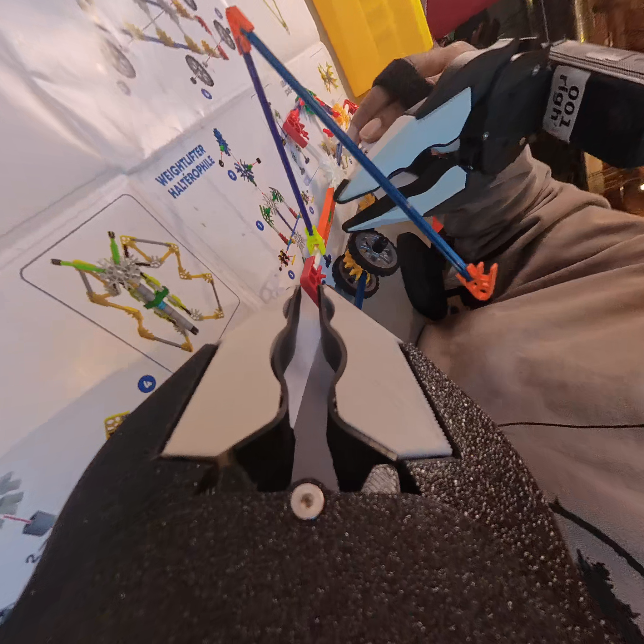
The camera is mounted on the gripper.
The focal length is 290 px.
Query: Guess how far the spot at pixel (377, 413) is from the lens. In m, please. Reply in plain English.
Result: It's 0.074 meters away.
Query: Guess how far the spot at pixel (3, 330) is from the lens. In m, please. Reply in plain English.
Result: It's 0.084 meters away.
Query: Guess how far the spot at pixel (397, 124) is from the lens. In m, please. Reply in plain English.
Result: It's 0.179 meters away.
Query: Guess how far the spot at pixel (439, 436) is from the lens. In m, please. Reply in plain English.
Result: It's 0.069 meters away.
